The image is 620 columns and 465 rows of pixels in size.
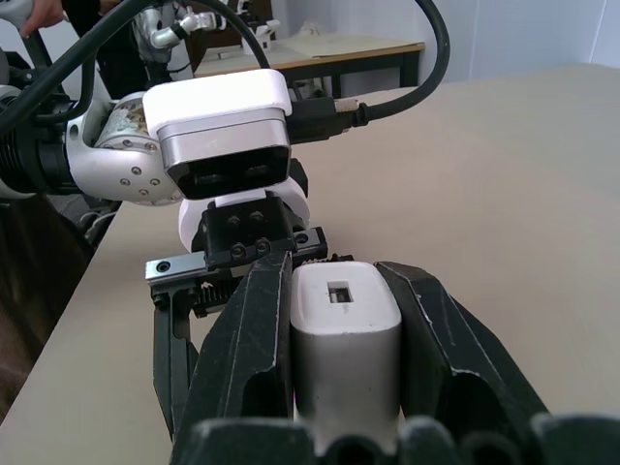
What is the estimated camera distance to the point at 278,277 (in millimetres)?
77

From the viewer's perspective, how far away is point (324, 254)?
16.6 centimetres

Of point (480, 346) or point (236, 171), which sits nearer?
point (480, 346)

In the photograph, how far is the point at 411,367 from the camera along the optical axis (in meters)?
0.072

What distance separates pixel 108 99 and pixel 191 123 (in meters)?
0.169

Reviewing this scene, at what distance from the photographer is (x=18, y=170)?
0.224 m

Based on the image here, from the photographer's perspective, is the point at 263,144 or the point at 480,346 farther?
the point at 263,144

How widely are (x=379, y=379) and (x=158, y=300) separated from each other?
0.109 metres

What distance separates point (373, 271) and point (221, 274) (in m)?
0.089

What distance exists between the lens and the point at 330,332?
2.79 inches

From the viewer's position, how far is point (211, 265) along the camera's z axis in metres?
0.151

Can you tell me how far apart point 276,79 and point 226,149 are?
28 mm

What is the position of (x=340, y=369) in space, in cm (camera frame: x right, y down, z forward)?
(0.7, 2.6, 7.3)

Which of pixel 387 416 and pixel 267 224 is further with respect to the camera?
pixel 267 224

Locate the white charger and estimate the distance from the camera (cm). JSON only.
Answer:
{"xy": [347, 338], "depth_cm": 7.1}

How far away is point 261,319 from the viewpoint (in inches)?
2.56

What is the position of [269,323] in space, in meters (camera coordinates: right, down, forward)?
(-0.006, 0.015, 0.064)

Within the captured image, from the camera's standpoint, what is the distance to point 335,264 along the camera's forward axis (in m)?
0.091
